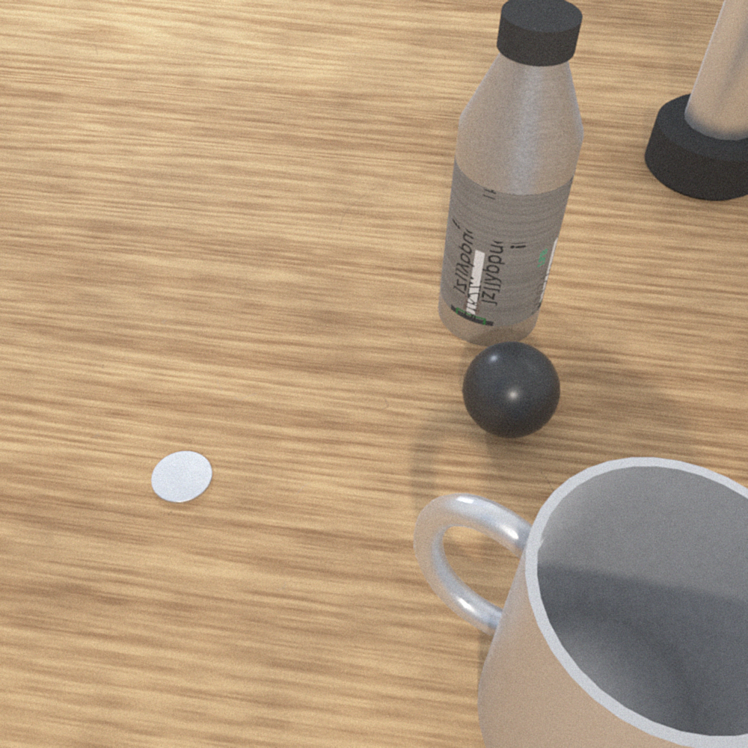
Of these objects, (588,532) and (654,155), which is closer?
(588,532)

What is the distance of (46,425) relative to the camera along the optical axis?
0.352m

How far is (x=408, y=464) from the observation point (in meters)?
0.342

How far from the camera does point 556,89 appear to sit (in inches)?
11.66

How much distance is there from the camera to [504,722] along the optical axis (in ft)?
0.781

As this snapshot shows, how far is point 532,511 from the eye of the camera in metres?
0.328

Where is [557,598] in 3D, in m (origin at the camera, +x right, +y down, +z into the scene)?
(0.067, 0.083, 0.285)

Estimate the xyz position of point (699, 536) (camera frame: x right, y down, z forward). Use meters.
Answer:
(0.099, 0.050, 0.236)

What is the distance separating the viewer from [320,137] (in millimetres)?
507

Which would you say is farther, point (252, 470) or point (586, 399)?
point (586, 399)

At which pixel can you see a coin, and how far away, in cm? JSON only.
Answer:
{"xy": [182, 477], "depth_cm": 33.3}

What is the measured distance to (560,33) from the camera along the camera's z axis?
10.99 inches

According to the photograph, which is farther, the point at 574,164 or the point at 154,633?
the point at 574,164

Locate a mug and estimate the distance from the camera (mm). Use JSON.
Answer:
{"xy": [612, 607], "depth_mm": 288}

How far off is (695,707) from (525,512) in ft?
0.309

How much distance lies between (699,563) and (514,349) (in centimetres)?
11.9

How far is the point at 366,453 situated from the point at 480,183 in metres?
0.126

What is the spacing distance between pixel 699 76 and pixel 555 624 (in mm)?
330

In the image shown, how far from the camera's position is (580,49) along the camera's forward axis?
589mm
